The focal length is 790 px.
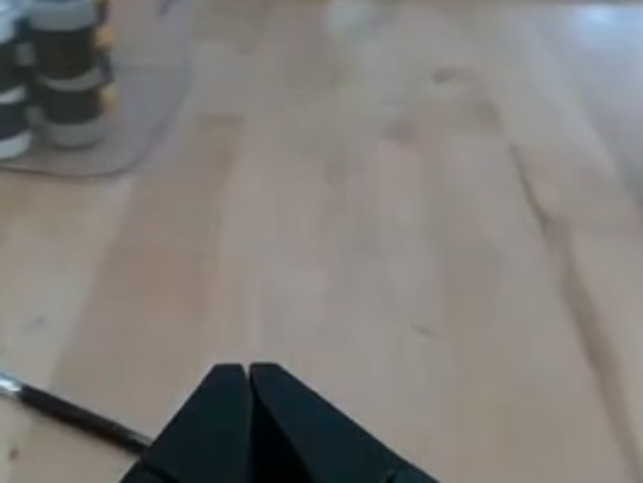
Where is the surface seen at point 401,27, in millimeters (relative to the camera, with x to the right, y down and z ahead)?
(52, -148, 568)

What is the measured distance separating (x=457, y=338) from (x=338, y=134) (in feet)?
0.541

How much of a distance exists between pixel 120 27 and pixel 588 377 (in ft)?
0.794

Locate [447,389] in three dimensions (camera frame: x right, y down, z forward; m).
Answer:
(0.041, 0.050, 0.277)

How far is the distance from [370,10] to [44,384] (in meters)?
0.421

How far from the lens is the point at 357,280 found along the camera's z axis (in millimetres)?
324

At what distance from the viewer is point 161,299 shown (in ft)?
0.996

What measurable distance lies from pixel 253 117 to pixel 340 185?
8.4cm

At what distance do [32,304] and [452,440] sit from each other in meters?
0.161

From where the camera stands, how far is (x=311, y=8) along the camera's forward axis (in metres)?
0.598

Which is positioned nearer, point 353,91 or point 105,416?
point 105,416

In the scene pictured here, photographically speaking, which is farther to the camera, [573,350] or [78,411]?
[573,350]

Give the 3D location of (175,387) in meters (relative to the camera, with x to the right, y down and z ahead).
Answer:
(-0.050, 0.050, 0.265)

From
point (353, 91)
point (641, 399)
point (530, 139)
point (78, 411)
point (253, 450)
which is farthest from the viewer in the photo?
point (353, 91)

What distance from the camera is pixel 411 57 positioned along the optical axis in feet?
1.711

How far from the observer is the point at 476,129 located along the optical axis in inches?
17.44

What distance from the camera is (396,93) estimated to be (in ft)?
1.557

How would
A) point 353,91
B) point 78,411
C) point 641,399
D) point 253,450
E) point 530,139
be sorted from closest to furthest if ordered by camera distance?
point 253,450
point 78,411
point 641,399
point 530,139
point 353,91

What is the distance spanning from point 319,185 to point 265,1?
10.78 inches

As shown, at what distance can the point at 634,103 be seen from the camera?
0.478m

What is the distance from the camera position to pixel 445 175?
15.68 inches

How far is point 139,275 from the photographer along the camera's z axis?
0.316 m

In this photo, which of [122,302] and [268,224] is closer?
[122,302]
